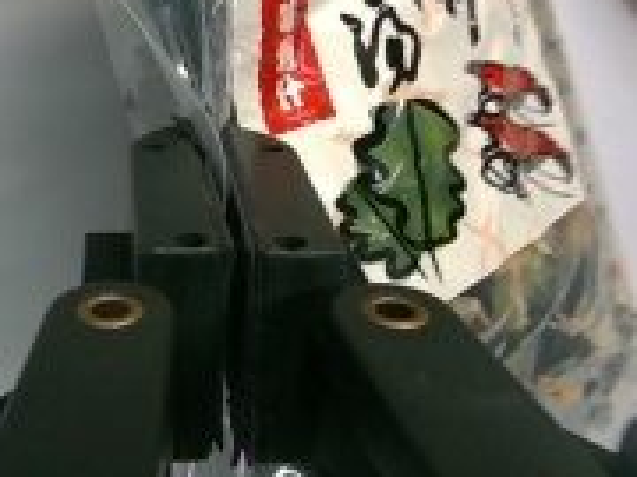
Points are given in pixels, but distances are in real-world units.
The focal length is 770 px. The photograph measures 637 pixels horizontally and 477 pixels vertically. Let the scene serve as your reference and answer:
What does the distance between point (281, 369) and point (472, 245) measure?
2.18 inches

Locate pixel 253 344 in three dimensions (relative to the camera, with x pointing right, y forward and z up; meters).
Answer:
(-0.008, 0.087, -0.012)

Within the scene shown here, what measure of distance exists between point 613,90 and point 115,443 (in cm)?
26.0

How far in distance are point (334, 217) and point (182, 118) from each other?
27 mm

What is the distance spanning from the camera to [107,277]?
0.09 m

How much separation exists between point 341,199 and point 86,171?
0.240 ft

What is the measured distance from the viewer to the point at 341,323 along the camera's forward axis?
0.08 metres

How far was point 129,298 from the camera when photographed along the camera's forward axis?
77mm

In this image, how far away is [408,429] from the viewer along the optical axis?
6.4 centimetres

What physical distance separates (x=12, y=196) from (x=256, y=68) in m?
0.07

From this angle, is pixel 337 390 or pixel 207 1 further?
pixel 207 1

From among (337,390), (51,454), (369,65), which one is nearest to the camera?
(51,454)

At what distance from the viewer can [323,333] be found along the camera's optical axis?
3.17 inches

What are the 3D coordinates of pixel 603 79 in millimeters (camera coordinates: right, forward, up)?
(93, 283, 54)

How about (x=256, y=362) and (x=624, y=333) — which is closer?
(x=256, y=362)

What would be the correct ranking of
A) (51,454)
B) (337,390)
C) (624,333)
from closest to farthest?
(51,454)
(337,390)
(624,333)

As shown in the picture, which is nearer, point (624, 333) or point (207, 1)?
point (207, 1)

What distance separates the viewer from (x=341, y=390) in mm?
77

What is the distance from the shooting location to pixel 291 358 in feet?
0.29

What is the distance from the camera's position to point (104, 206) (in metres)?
0.16

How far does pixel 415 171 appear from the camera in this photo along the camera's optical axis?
12.6 cm

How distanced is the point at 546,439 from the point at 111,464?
34 mm

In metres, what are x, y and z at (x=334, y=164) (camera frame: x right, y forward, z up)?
(0.002, 0.114, 0.011)
